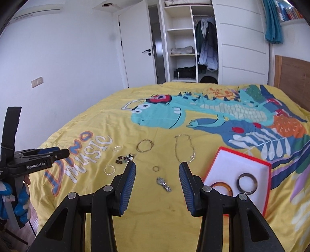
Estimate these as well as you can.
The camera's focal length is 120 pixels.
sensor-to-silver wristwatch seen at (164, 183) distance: 33 centimeters.
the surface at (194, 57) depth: 160 centimeters.
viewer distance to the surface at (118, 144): 52 centimeters.
